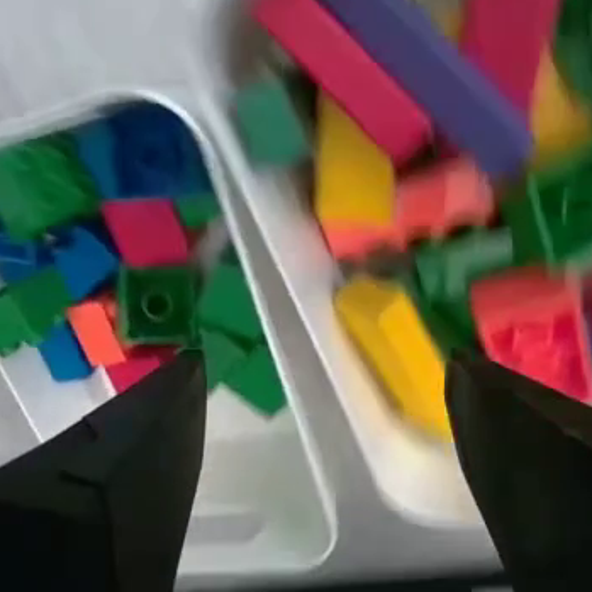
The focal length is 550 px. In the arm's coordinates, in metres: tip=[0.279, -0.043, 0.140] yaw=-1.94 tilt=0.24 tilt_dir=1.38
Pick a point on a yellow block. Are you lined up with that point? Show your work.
Yellow block: pixel (375, 309)
Spot straight below the gripper: (365, 228)
Gap right in the image: about 0.006 m
Gap up in the image: about -0.022 m
Image right, in the arm's axes = (cos(yaw), sin(yaw)) = (cos(-1.94), sin(-1.94)) = (-0.361, -0.933)
Image up, in the arm's axes = (-sin(yaw), cos(yaw)) = (0.933, -0.361)
Move = gap right * image right + gap up * image up = 0.006 * (-0.361, -0.933) + (-0.022) * (0.933, -0.361) = (-0.023, 0.002) m
New position = tip + move = (0.279, -0.043) + (-0.023, 0.002) = (0.256, -0.041) m
Distance to move = sqrt((-0.023)^2 + 0.002^2) = 0.023 m
Lined up (within 0.02 m)? 0.023 >= 0.02, so no
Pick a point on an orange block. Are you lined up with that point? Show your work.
Orange block: pixel (526, 302)
Spot straight below the gripper: (365, 228)
Gap right in the image: about 0.057 m
Gap up in the image: about -0.019 m
Image right, in the arm's axes = (cos(yaw), sin(yaw)) = (cos(-1.94), sin(-1.94)) = (-0.361, -0.933)
Image up, in the arm's axes = (-sin(yaw), cos(yaw)) = (0.933, -0.361)
Move = gap right * image right + gap up * image up = 0.057 * (-0.361, -0.933) + (-0.019) * (0.933, -0.361) = (-0.038, -0.046) m
New position = tip + move = (0.279, -0.043) + (-0.038, -0.046) = (0.241, -0.089) m
Distance to move = sqrt((-0.038)^2 + (-0.046)^2) = 0.060 m
Lined up (within 0.02 m)? 0.060 >= 0.02, so no
